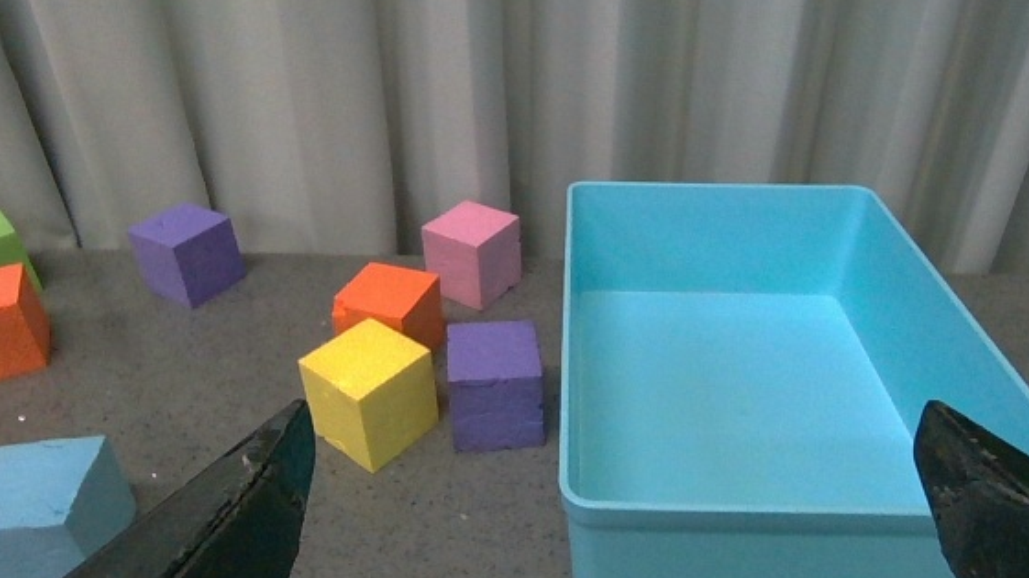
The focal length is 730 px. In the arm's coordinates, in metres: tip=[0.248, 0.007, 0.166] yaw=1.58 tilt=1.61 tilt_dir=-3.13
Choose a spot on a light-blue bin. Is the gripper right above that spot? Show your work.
Light-blue bin: pixel (760, 571)
Where the gripper would land: below the image
Offset right in the image ≈ 0.085 m
Offset up in the image ≈ 0.147 m
Image right, in the arm's axes = (cos(yaw), sin(yaw)) = (cos(1.58), sin(1.58)) = (-0.009, 1.000)
Image up, in the arm's axes = (-sin(yaw), cos(yaw)) = (-1.000, -0.009)
Move = offset right × image right + offset up × image up = 0.085 × (-0.009, 1.000) + 0.147 × (-1.000, -0.009) = (-0.148, 0.084) m
Target = tip + move = (0.248, 0.007) + (-0.148, 0.084) = (0.100, 0.091) m
Length of the move = √((-0.148)² + 0.084²) = 0.170 m
Lined up (within 0.02 m)? 0.170 ≥ 0.02, so no
